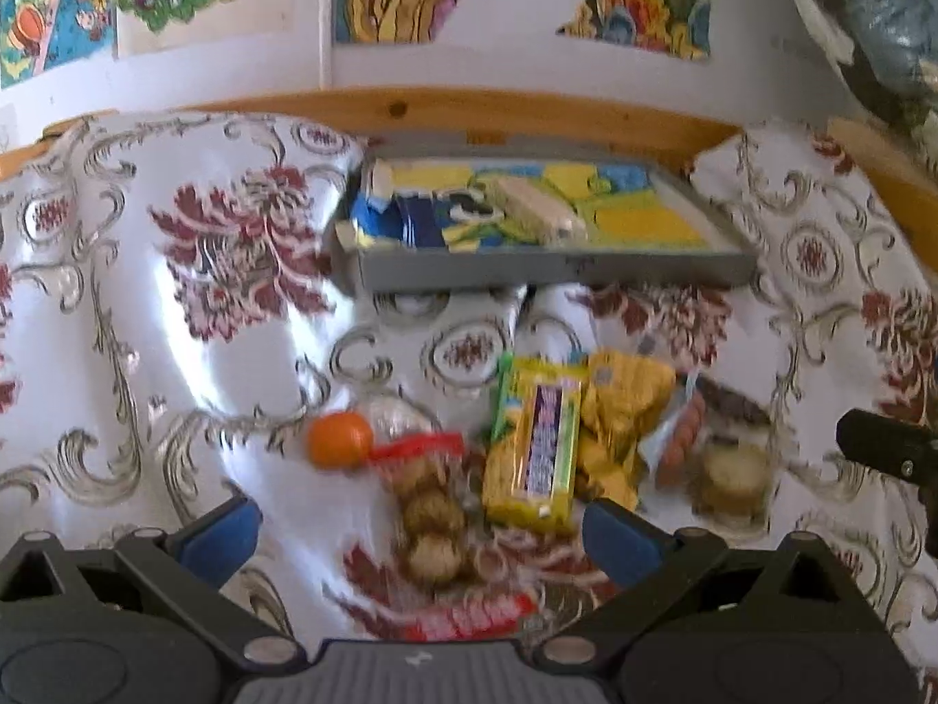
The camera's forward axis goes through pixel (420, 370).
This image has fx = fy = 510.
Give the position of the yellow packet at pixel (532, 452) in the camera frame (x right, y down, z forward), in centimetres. (6.4, 4.2, 28.4)
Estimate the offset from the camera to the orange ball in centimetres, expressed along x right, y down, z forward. (-4.6, 3.4, 28.0)
